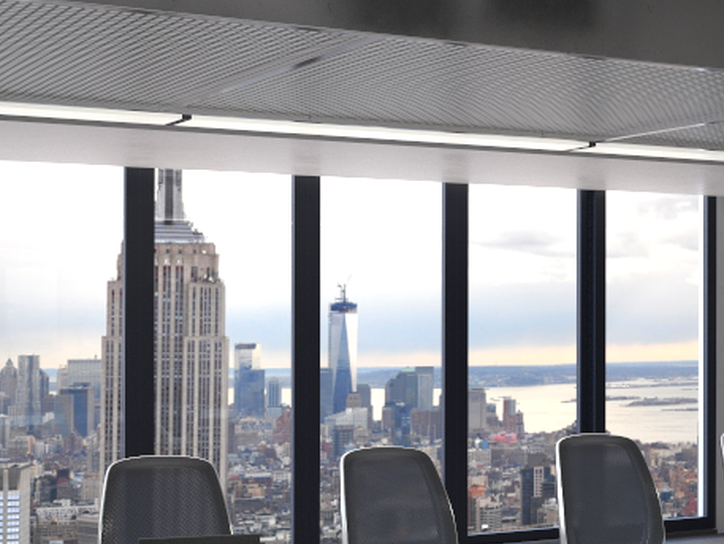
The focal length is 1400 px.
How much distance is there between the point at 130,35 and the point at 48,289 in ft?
17.8

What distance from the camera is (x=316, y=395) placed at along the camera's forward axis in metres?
9.17

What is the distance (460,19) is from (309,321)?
20.1 ft

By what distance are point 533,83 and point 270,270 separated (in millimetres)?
5352

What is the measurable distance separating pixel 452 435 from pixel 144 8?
23.5 feet

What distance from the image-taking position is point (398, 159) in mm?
7952

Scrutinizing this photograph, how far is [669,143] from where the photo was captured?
16.9ft

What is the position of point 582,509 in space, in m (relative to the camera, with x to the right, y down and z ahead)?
(0.91, 0.98, 5.82)

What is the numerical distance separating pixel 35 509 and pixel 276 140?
2.85 m

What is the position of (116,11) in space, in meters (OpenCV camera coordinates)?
(-0.51, -0.53, 2.89)

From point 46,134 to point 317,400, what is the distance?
3.09 meters

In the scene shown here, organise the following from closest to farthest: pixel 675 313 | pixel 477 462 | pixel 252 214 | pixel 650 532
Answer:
1. pixel 650 532
2. pixel 252 214
3. pixel 477 462
4. pixel 675 313

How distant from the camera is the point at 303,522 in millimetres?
9105

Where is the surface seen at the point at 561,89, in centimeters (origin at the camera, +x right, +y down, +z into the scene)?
(55, -51, 394)

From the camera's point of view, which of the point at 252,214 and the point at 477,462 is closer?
the point at 252,214

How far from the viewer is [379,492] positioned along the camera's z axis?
5298 millimetres

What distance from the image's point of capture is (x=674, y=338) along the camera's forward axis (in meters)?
10.6

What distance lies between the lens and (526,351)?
9.99m

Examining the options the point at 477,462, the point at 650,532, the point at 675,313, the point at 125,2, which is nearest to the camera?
the point at 125,2

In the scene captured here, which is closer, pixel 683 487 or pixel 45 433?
pixel 45 433

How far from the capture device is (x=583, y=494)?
585 centimetres

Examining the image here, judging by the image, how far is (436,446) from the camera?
31.6 ft

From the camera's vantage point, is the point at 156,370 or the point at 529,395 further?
the point at 529,395
